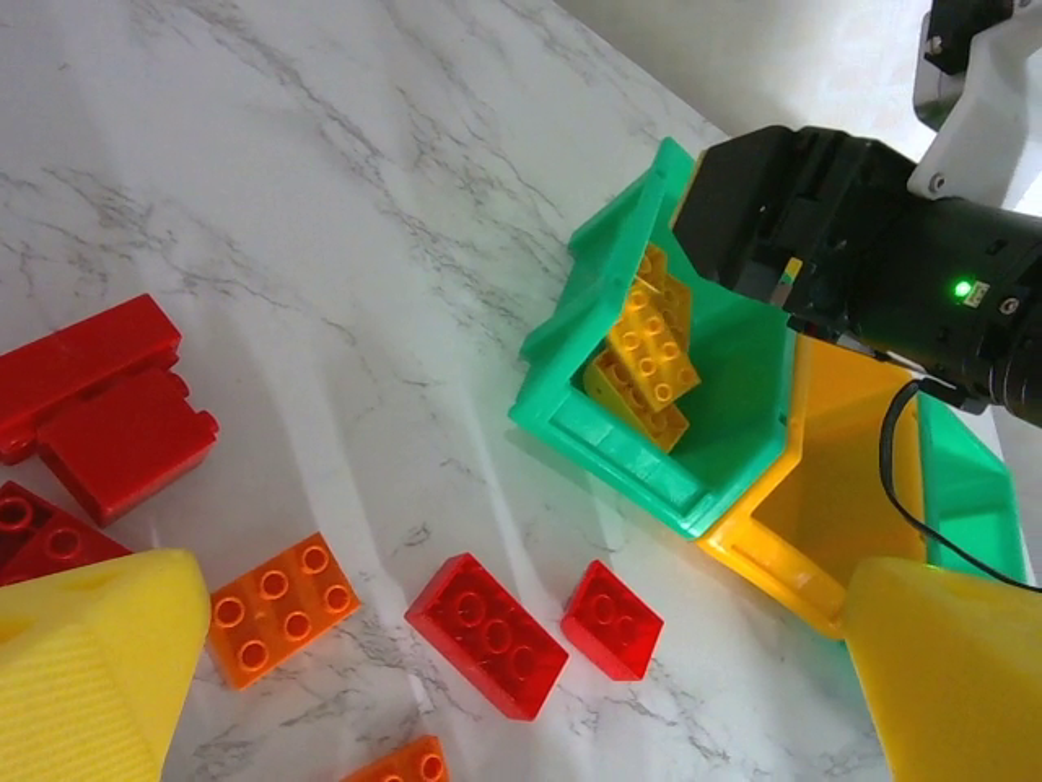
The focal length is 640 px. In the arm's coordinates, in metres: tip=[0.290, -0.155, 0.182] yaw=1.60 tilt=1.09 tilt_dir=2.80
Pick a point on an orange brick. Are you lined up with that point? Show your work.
Orange brick: at (290, 598)
Where the gripper would land, going straight down: (260, 641)
Offset right in the image ≈ 0.007 m
Offset up in the image ≈ 0.015 m
Image right, in the arm's axes = (cos(yaw), sin(yaw)) = (cos(1.60), sin(1.60)) = (-0.029, 1.000)
Image up, in the arm's axes = (-sin(yaw), cos(yaw)) = (-1.000, -0.029)
Move = offset right × image right + offset up × image up = 0.007 × (-0.029, 1.000) + 0.015 × (-1.000, -0.029) = (-0.015, 0.007) m
Target = tip + move = (0.290, -0.155) + (-0.015, 0.007) = (0.275, -0.148) m
Distance to move = √((-0.015)² + 0.007²) = 0.017 m
Lined up (within 0.02 m)? 0.017 < 0.02, so yes
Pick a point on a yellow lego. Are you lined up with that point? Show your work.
Yellow lego: at (642, 341)
Where the gripper would land, going straight down: (260, 641)
Offset right in the image ≈ 0.162 m
Offset up in the image ≈ 0.158 m
Image right, in the arm's axes = (cos(yaw), sin(yaw)) = (cos(1.60), sin(1.60)) = (-0.029, 1.000)
Image up, in the arm's axes = (-sin(yaw), cos(yaw)) = (-1.000, -0.029)
Move = offset right × image right + offset up × image up = 0.162 × (-0.029, 1.000) + 0.158 × (-1.000, -0.029) = (-0.163, 0.157) m
Target = tip + move = (0.290, -0.155) + (-0.163, 0.157) = (0.127, 0.002) m
Distance to move = √((-0.163)² + 0.157²) = 0.226 m
Lined up (within 0.02 m)? 0.226 ≥ 0.02, so no
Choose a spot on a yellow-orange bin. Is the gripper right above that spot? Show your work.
Yellow-orange bin: at (823, 484)
Where the gripper would land, going straight down: (260, 641)
Offset right in the image ≈ 0.342 m
Offset up in the image ≈ 0.118 m
Image right, in the arm's axes = (cos(yaw), sin(yaw)) = (cos(1.60), sin(1.60)) = (-0.029, 1.000)
Image up, in the arm's axes = (-sin(yaw), cos(yaw)) = (-1.000, -0.029)
Move = offset right × image right + offset up × image up = 0.342 × (-0.029, 1.000) + 0.118 × (-1.000, -0.029) = (-0.128, 0.339) m
Target = tip + move = (0.290, -0.155) + (-0.128, 0.339) = (0.162, 0.184) m
Distance to move = √((-0.128)² + 0.339²) = 0.362 m
Lined up (within 0.02 m)? 0.362 ≥ 0.02, so no
